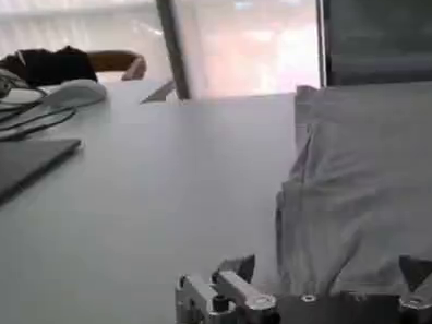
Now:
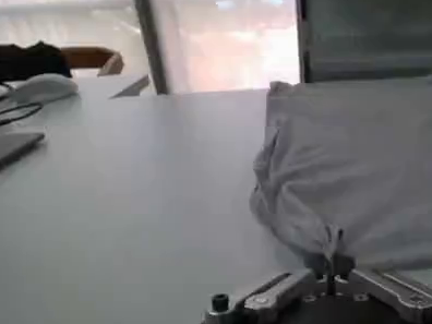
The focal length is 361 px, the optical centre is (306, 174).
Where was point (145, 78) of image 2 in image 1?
[171, 82]
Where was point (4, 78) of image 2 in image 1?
[36, 82]
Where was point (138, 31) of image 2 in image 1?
[159, 32]
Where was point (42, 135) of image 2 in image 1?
[78, 141]
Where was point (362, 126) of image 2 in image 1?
[394, 132]
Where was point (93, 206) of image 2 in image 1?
[134, 214]
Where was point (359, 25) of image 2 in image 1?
[379, 25]
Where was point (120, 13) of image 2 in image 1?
[141, 15]
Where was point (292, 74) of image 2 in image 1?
[311, 75]
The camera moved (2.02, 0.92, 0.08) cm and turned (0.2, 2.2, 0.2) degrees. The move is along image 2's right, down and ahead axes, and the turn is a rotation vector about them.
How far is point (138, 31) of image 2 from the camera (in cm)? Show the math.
In image 1: (159, 32)
Lens distortion: small
With the camera's turn undone = (159, 32) rotated by (-0.2, -2.2, -0.2) degrees = (142, 32)
Disparity in x = 142 - 138 = 4 px, too small to triangulate
Depth ~ 167.1 cm
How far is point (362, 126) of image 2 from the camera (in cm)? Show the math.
In image 1: (394, 132)
Lens distortion: small
With the camera's turn undone = (394, 132) rotated by (-0.2, -2.2, -0.2) degrees = (379, 133)
Disparity in x = 379 - 362 = 17 px
Pixels from centre = 379 - 306 = 73 px
Depth = (focal length * move right - pixels from centre * move ahead) / disparity = (361 * 2.02 - 73 * 0.08) / 17 = (729.22 - 5.84) / 17 = 723.38 / 17 = 42.6 cm
